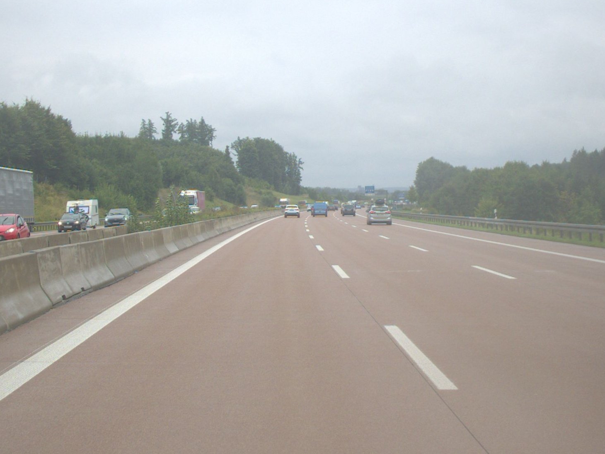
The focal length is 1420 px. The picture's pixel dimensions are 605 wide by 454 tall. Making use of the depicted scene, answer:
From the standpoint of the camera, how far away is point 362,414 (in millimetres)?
10175

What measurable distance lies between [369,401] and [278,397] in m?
0.74

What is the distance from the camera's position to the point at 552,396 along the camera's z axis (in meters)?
11.4

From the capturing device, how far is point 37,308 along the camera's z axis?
60.4 ft

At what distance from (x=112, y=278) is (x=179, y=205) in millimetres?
31908

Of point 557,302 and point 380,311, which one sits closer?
point 380,311

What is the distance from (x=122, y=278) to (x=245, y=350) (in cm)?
1277

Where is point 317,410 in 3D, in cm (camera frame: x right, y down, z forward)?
(11, 133, 1039)

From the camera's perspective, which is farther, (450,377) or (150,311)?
(150,311)

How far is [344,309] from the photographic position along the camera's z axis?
2010 centimetres

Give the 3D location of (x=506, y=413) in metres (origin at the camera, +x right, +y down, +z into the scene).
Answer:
(1.47, 1.33, 10.24)

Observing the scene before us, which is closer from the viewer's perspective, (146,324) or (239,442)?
(239,442)

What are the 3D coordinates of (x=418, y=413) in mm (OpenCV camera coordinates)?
(831, 1335, 10221)

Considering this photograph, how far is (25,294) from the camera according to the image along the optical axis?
18.1 meters

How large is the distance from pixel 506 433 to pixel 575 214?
180 ft

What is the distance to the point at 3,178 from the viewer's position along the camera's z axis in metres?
73.5

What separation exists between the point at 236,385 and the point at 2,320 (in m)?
5.12

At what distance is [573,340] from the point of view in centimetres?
1599

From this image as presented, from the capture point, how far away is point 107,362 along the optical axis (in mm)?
13388

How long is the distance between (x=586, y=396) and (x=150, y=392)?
3461mm

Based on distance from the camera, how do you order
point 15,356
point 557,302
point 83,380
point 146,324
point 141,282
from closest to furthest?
point 83,380
point 15,356
point 146,324
point 557,302
point 141,282

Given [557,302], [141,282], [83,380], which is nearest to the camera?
[83,380]

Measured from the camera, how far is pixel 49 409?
10371 mm
